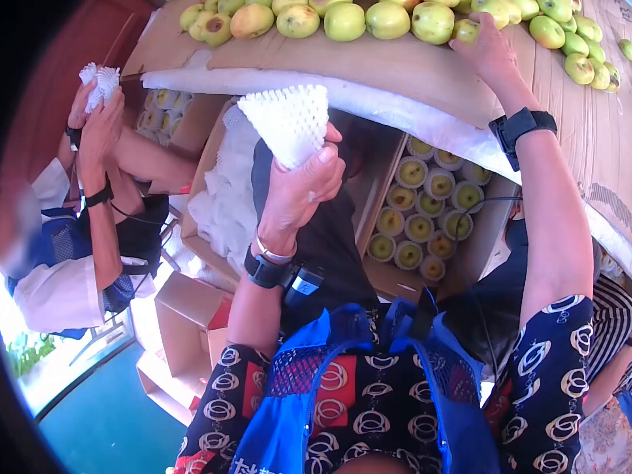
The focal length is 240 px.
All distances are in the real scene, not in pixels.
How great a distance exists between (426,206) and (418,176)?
11.1cm

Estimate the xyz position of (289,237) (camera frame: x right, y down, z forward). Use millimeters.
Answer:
(-30, 1, 274)

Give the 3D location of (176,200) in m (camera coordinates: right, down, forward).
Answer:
(-0.621, -0.161, 0.931)

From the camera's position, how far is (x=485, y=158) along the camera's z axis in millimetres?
259

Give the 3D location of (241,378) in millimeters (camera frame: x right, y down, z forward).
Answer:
(-98, 166, 248)

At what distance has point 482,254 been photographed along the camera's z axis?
458 millimetres

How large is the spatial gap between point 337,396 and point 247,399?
0.108m

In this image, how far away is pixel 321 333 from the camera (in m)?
0.273

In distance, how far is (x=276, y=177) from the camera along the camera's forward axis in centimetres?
22.4

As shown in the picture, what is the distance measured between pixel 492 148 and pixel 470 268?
0.343 metres

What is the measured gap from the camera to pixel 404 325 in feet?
1.021

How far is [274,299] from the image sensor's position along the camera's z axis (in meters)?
0.300

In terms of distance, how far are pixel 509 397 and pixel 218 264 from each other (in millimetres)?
649

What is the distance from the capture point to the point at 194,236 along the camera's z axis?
0.624m

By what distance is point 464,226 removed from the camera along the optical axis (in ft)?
1.773

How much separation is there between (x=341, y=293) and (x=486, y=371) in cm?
28.0

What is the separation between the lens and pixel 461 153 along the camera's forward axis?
0.891 feet

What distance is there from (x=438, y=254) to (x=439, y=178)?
0.210m
